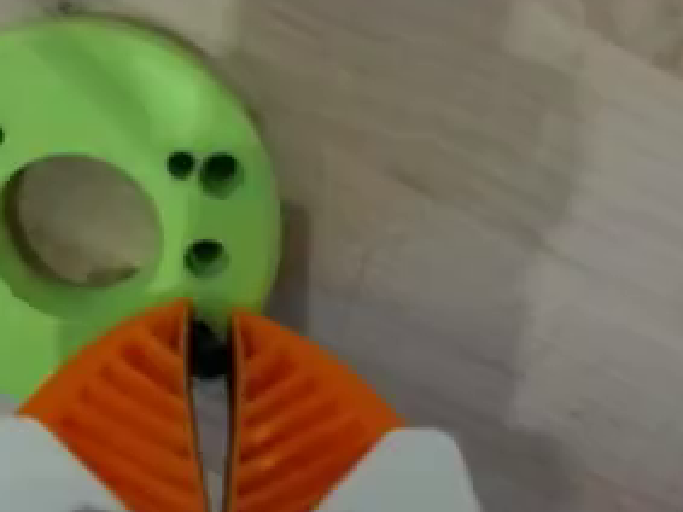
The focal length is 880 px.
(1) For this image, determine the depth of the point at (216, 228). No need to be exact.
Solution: Seen from the camera, the point at (216, 228) lies at a depth of 0.19 meters.
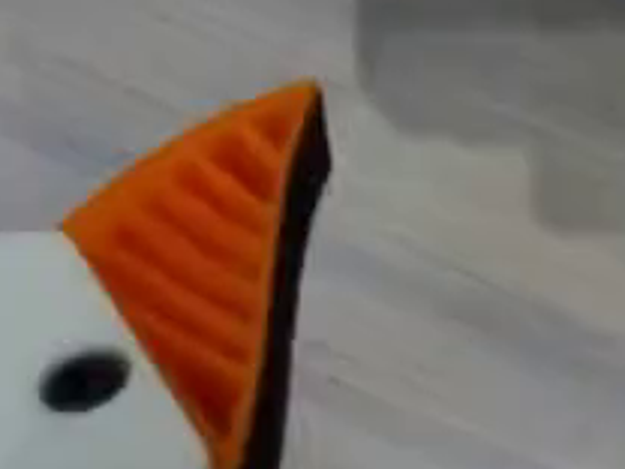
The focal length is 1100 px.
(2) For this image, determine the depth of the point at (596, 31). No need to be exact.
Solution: Seen from the camera, the point at (596, 31) lies at a depth of 0.27 meters.
